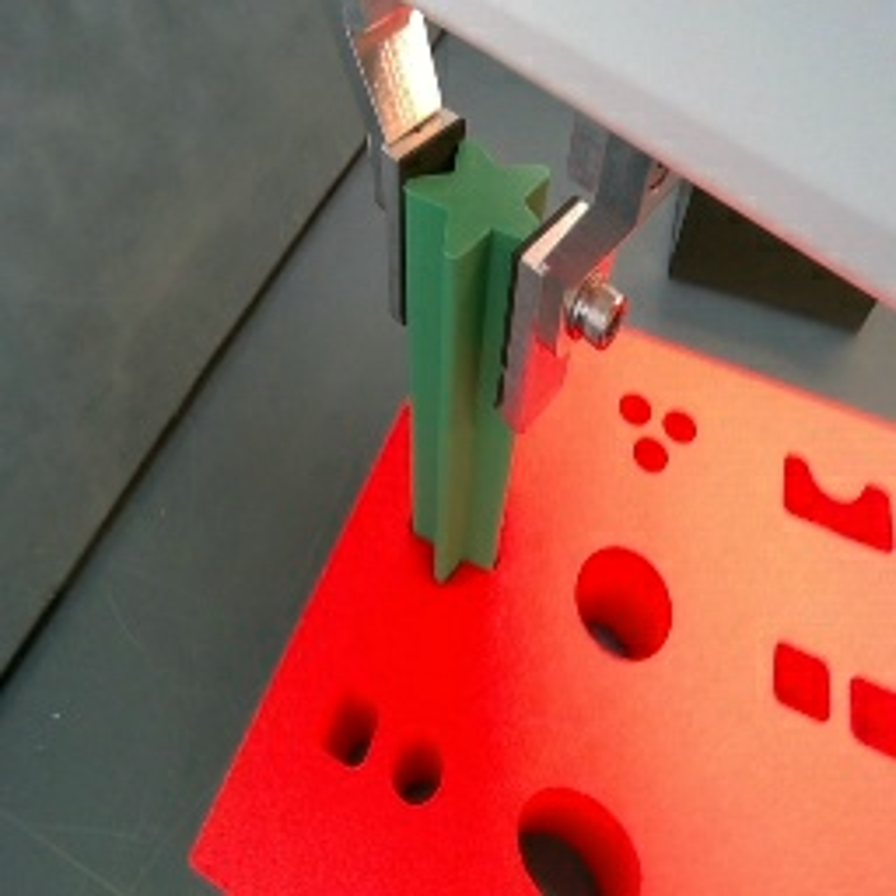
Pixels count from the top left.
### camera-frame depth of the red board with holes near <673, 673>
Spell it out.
Nineteen centimetres.

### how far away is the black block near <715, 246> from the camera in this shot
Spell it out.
Thirty-four centimetres.

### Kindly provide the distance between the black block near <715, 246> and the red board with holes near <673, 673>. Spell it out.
Twenty-four centimetres.

